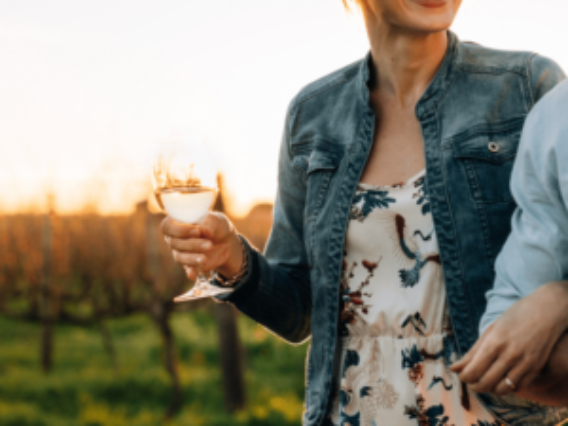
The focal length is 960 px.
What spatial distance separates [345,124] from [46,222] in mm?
9973

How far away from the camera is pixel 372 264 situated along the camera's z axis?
2.26m

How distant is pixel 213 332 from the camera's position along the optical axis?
13.8 meters

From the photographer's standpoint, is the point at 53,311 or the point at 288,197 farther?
the point at 53,311

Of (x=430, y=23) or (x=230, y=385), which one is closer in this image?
(x=430, y=23)

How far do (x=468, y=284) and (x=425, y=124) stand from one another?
402 mm

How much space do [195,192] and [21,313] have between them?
9.88 m

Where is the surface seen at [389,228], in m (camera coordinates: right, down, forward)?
(0.25, 0.04, 2.23)

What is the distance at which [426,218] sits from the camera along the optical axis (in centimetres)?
218

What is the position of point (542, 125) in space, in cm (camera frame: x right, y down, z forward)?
(47, -16, 170)

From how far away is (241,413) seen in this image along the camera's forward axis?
8.19 metres

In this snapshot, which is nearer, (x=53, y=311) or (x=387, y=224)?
(x=387, y=224)

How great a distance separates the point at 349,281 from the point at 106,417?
23.6ft

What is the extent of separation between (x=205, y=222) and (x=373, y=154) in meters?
0.47

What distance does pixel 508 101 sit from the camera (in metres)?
2.20

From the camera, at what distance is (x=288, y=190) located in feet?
8.38

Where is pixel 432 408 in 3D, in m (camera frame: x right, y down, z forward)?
(0.34, 0.44, 2.17)

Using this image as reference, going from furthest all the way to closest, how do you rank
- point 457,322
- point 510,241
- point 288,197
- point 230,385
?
point 230,385
point 288,197
point 457,322
point 510,241

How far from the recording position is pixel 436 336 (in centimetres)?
218

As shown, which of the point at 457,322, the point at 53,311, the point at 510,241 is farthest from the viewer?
the point at 53,311

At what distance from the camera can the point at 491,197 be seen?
84.1 inches

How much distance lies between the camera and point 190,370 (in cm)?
1158

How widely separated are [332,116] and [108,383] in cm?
870
